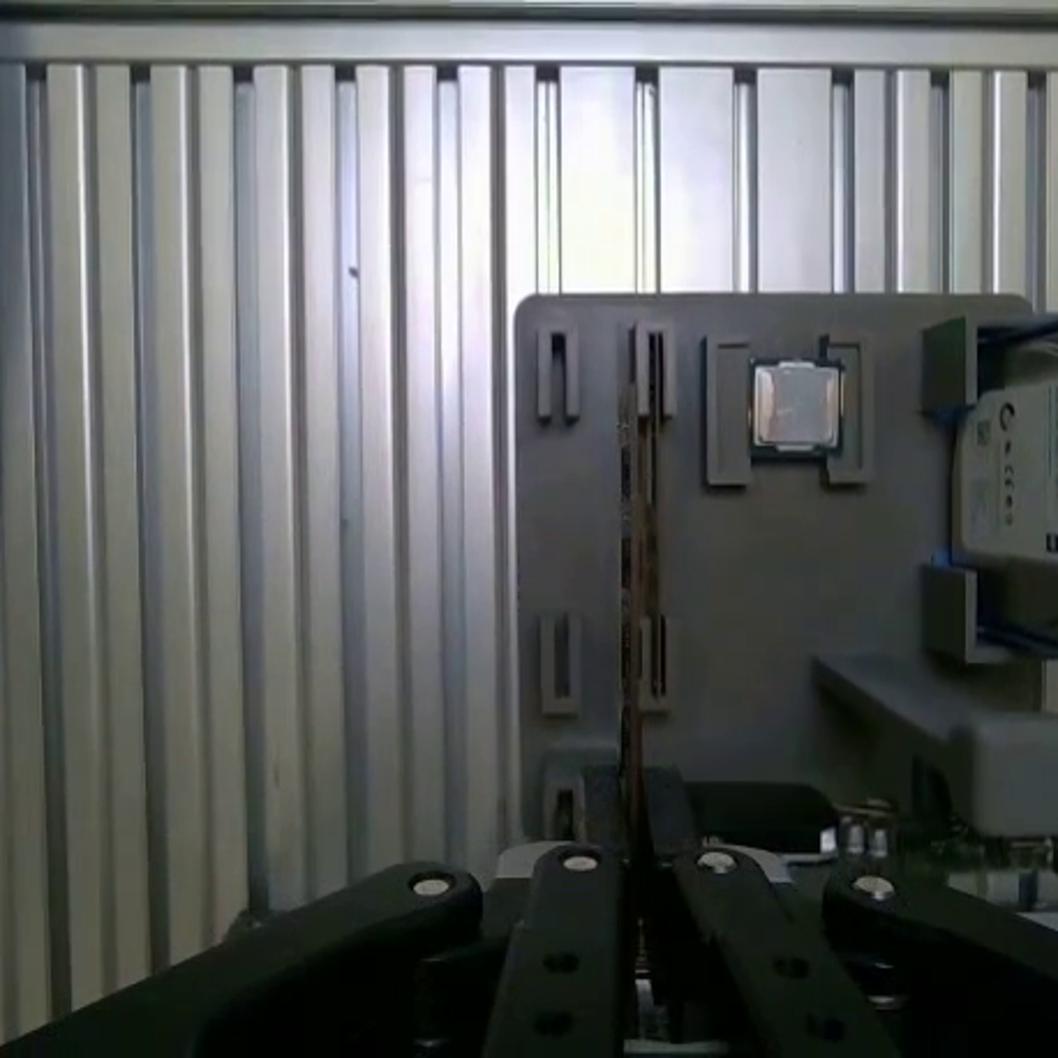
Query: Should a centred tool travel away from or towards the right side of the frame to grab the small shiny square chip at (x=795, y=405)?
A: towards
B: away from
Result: A: towards
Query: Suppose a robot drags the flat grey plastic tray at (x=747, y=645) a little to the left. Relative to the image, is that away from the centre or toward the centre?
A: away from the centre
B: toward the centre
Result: B: toward the centre
